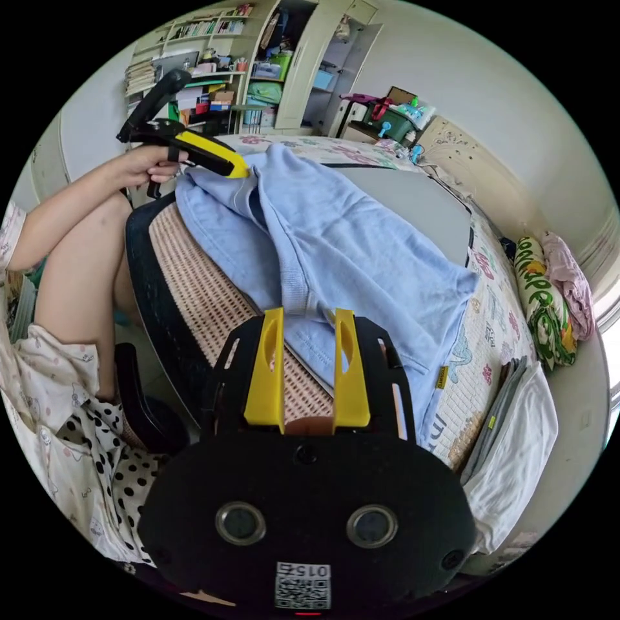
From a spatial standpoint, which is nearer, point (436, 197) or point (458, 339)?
point (458, 339)

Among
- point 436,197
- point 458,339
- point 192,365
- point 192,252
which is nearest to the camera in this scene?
point 192,365

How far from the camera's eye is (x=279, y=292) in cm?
35.0

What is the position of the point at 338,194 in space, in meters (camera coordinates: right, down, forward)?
(0.094, -0.416, 0.542)

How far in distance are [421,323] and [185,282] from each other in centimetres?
56.5

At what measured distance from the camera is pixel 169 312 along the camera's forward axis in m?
0.30

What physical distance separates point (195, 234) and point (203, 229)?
0.076ft

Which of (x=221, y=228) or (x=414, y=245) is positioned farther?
(x=414, y=245)

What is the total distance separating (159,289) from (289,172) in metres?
0.59

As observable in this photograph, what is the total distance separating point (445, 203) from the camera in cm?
117.8

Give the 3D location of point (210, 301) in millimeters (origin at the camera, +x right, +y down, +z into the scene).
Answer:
(-204, -30, 342)

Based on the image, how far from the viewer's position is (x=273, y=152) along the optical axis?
0.60 m

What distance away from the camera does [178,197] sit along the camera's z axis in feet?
1.29

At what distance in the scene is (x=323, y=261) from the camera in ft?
1.34

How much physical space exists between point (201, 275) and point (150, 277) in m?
0.13

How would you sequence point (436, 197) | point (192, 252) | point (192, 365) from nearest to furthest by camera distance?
point (192, 365) < point (192, 252) < point (436, 197)

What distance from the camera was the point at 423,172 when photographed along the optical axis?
5.723 feet

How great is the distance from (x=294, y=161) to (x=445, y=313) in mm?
796

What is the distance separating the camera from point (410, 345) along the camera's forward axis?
0.38 meters

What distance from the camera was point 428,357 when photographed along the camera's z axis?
0.38 metres

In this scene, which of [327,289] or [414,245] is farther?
[414,245]

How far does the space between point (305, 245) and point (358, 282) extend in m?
0.15

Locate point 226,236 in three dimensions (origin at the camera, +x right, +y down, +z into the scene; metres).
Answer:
(-0.196, -0.185, 0.376)
